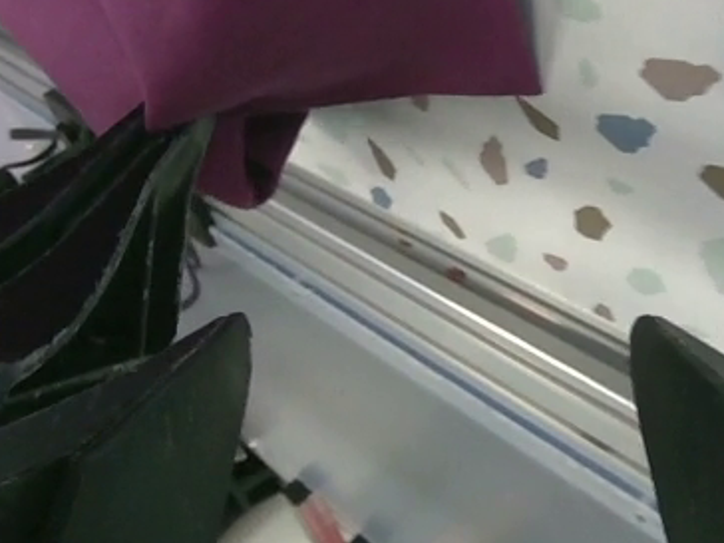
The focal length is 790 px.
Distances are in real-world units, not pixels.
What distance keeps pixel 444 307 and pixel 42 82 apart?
0.445 metres

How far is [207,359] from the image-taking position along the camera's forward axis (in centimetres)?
12.8

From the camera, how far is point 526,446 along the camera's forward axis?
1.249 feet

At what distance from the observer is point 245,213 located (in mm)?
479

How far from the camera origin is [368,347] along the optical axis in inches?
17.98

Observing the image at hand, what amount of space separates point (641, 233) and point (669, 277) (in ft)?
0.054

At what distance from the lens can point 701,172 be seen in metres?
0.193

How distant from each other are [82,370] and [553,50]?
0.147m

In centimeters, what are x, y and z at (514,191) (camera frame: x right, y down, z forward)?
(5.2, -2.7, 26.0)

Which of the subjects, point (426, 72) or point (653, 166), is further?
point (426, 72)

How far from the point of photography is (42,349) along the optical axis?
17.4 cm

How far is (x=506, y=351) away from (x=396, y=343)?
0.295 ft

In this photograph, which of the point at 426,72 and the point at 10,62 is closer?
the point at 426,72

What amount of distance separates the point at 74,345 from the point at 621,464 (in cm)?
22.8

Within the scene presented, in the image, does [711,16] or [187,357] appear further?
[711,16]

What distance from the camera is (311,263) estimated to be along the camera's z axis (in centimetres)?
44.7

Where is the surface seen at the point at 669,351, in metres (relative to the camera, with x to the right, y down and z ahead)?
(0.050, 0.013, 0.123)

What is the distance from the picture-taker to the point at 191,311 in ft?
2.398

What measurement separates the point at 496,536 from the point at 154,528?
441 mm

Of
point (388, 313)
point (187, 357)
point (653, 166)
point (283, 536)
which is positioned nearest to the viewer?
point (187, 357)

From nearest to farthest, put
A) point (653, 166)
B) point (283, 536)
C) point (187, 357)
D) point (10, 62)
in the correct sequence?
point (187, 357)
point (653, 166)
point (10, 62)
point (283, 536)

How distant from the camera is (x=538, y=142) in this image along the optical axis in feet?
0.769

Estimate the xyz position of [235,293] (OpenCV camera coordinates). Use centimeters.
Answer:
(-9.3, 1.6, 60.0)
